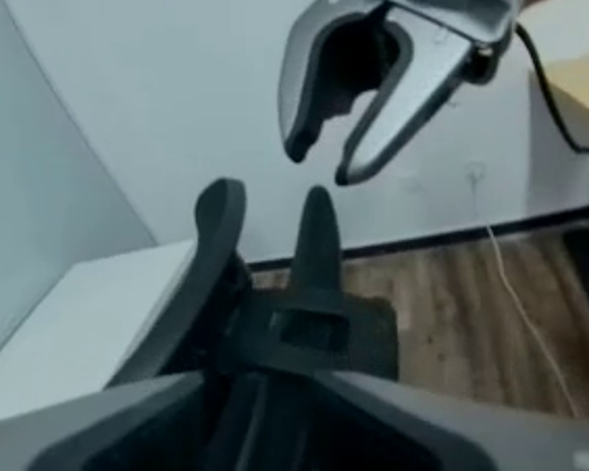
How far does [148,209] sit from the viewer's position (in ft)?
4.57

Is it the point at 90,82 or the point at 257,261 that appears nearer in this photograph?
the point at 90,82

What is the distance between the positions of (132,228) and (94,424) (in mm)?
1428

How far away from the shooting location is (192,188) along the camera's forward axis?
1334 millimetres

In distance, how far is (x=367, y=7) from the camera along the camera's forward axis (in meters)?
0.16

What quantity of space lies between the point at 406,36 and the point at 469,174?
1.36 meters

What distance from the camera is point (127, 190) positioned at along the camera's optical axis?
1332 millimetres

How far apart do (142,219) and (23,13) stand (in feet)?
3.54

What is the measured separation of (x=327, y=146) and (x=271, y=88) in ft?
1.05

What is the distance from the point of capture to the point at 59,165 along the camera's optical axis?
949 millimetres

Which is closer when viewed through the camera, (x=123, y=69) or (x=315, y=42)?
(x=315, y=42)

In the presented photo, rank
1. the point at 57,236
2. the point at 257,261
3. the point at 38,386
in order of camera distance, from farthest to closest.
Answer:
1. the point at 257,261
2. the point at 57,236
3. the point at 38,386

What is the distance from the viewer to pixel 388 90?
15.6 cm

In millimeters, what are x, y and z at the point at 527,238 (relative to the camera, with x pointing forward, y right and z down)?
(1416, 1146, 23)

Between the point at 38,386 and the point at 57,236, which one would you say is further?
the point at 57,236

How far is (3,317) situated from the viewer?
27.46 inches

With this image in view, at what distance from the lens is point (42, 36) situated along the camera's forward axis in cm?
87.2

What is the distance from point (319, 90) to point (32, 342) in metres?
0.85

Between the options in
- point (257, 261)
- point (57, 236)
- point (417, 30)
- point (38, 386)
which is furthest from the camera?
point (257, 261)

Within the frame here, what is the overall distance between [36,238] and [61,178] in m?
0.26

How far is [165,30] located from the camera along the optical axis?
928mm

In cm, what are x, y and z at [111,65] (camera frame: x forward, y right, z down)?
(98.8, -69.1, -66.7)

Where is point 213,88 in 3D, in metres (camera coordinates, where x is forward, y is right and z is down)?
(1.066, -0.288, -0.548)
